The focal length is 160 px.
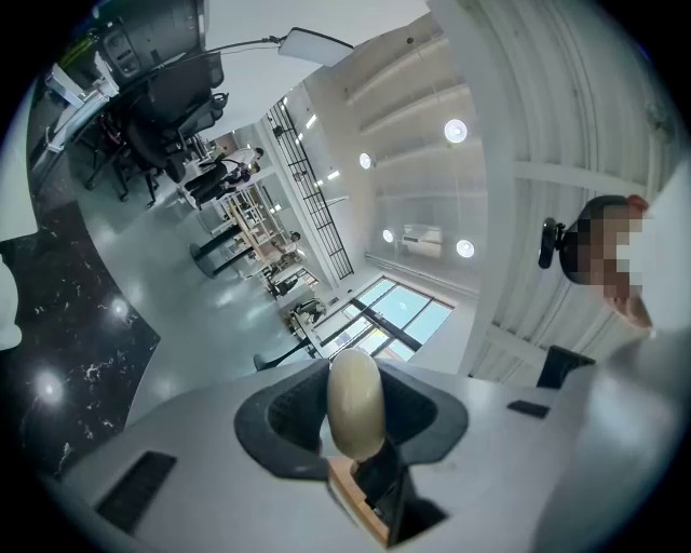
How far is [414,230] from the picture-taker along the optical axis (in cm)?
523.2

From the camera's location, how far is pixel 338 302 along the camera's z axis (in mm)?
6344

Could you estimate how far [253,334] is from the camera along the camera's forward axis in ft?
7.201

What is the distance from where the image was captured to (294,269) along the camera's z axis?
7906 mm

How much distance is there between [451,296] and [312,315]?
4.767 metres

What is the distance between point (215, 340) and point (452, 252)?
21.605ft

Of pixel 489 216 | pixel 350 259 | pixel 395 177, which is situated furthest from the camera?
pixel 350 259

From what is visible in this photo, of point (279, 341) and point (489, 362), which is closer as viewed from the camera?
point (489, 362)

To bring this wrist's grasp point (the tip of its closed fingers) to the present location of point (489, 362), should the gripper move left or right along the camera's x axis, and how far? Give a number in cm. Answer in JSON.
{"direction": "right", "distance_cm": 245.4}

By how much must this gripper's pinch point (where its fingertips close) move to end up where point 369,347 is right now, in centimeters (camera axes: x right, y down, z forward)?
(67.6, 211.1, 473.7)

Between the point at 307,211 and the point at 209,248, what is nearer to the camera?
the point at 209,248

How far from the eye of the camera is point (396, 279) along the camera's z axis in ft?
21.243

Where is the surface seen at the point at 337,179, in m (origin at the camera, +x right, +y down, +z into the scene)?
(-0.491, -4.609, 6.928)

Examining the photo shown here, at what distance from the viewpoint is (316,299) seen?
20.095ft

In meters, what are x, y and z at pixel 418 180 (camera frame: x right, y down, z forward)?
(2.434, -3.373, 4.888)

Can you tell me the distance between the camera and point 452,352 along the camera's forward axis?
3.383m

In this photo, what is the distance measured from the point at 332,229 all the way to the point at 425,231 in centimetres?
363.1

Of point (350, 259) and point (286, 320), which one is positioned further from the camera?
point (350, 259)

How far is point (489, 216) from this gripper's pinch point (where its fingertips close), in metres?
1.618

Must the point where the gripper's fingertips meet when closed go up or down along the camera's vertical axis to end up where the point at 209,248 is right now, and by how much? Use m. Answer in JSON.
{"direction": "up", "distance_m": 0.424}

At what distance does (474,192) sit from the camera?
366.5 centimetres

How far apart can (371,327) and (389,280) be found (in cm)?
241.1

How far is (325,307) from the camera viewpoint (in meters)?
6.045

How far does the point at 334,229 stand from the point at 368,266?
2394 millimetres

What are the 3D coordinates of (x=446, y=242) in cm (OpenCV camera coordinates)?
(353.2, -128.6, 525.9)

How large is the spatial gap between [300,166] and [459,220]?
5941mm

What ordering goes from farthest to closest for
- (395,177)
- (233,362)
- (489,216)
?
(395,177)
(233,362)
(489,216)
